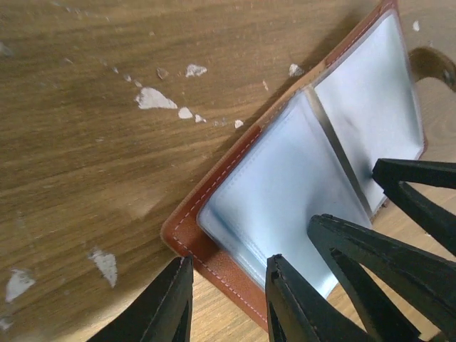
**To place a cup beside the wallet on the side away from the leather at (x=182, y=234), should it go right or left of the wallet in the image?**
right

**Between the wallet and the image centre, which has the larger pixel x-coordinate, the object or the centre?**
the object

